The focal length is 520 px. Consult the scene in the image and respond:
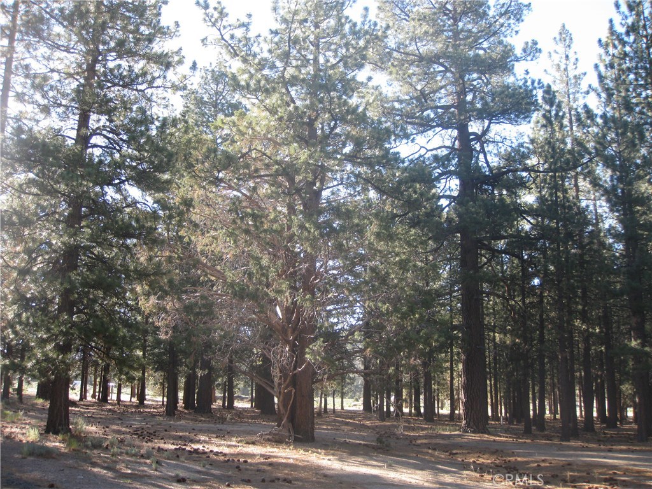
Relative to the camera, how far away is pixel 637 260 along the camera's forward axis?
20.3 meters

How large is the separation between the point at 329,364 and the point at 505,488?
4.80 m

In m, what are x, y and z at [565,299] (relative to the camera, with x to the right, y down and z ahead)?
(10.25, 2.36, 22.34)

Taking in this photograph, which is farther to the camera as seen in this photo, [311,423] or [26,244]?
[311,423]

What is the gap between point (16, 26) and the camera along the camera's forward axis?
11.8 meters

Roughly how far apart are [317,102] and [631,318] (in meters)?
17.6

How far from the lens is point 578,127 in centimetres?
2316

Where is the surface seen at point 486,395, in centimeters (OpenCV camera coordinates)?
(686, 648, 2239)

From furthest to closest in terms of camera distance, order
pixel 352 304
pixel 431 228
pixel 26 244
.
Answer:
pixel 431 228 → pixel 352 304 → pixel 26 244

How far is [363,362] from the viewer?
671 inches

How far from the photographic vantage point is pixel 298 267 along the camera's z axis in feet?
47.1

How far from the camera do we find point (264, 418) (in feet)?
84.6

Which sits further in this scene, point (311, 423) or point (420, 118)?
point (420, 118)

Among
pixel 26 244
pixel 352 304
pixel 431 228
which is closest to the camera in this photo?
pixel 26 244

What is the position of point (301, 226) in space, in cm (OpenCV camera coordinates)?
(-63, -47, 1344)

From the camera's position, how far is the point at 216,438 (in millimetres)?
15742

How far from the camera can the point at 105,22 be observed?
12.5 metres

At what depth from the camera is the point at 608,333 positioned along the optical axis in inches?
953

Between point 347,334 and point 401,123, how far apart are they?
9004 millimetres

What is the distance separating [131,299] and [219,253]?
2.71m

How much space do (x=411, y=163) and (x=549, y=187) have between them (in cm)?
608

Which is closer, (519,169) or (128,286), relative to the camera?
(128,286)

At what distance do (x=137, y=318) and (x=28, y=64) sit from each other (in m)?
6.70
